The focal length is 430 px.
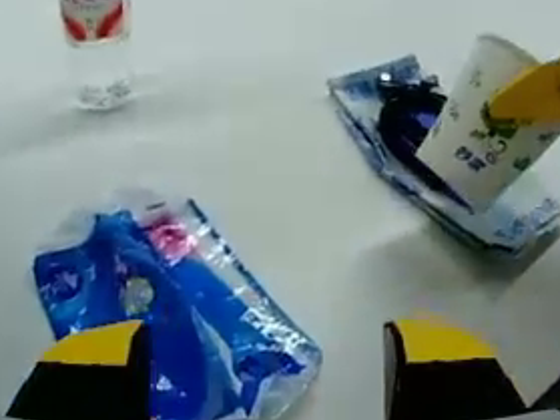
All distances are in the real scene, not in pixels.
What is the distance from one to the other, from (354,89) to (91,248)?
0.253 metres

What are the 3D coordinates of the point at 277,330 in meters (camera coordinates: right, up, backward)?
(-0.001, -0.063, -0.217)

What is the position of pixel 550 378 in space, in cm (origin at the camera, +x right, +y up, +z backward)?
(16.7, -11.2, -21.2)

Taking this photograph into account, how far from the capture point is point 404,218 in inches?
11.18

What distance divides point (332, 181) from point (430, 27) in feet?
1.157

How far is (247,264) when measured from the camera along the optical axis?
0.804 feet

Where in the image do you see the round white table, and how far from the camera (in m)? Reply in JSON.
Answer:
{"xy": [233, 53], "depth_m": 0.393}

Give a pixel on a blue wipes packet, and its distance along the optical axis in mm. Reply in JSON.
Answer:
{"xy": [175, 320], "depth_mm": 198}

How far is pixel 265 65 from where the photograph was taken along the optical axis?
1.264 ft

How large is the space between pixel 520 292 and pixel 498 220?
0.055 m

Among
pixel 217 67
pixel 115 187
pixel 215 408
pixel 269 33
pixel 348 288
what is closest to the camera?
pixel 215 408

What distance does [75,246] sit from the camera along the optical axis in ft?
0.703

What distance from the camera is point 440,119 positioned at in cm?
22.0

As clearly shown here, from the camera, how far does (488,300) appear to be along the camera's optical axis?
9.70 inches

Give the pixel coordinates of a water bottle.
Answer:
[91,13]

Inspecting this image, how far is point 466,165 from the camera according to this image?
0.208 meters

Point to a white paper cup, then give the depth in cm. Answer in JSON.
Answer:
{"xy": [486, 129], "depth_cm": 19.8}

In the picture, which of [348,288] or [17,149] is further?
[17,149]

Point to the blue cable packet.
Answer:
(394, 119)

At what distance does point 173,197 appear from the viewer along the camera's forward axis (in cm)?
26.7

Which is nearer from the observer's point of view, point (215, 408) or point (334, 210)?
point (215, 408)

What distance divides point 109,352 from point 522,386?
0.750ft
